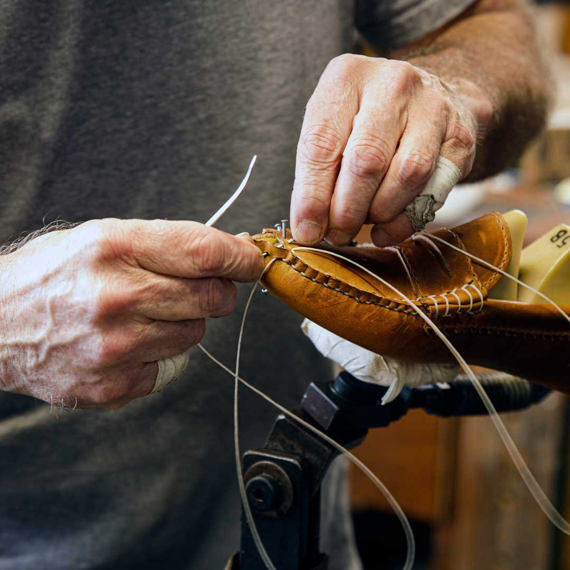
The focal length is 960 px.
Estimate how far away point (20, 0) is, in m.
0.61
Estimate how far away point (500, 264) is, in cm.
52.0
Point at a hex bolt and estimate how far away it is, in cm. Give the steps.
Position in the image: (262, 492)
Edges: (260, 475), (264, 511)
Size in pixels = sqrt((264 - 260)^2 + (511 - 475)^2) = 36 px
Physical size: about 1.9 cm
Distance from the camera = focal length * physical size / size in pixels = 960 * 1.9 / 36 = 50.7 cm
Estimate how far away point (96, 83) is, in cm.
64.2
